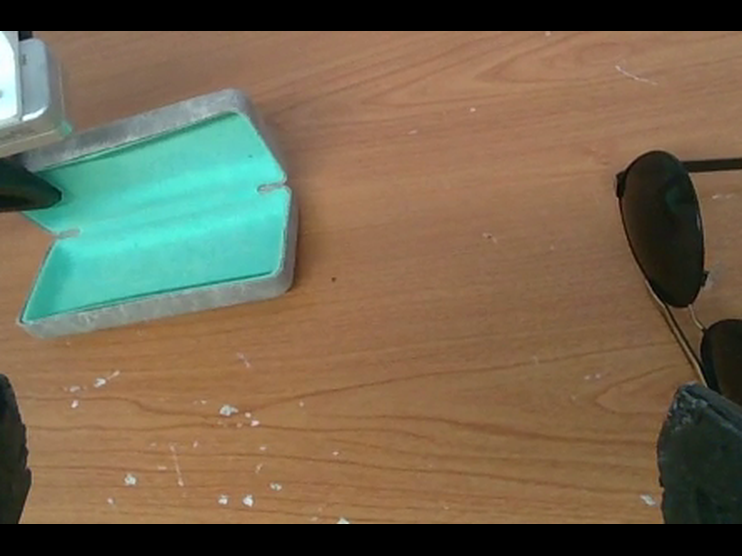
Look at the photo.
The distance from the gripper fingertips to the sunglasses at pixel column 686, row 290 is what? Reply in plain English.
About 208mm straight-line.
